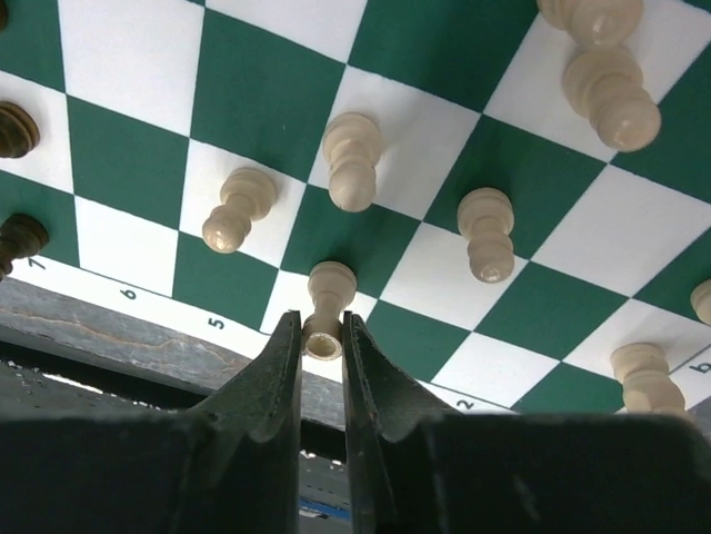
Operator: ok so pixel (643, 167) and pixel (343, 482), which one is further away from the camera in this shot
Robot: pixel (343, 482)
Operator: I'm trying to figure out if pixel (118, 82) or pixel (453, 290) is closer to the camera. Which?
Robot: pixel (118, 82)
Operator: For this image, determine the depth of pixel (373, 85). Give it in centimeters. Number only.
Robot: 12.2
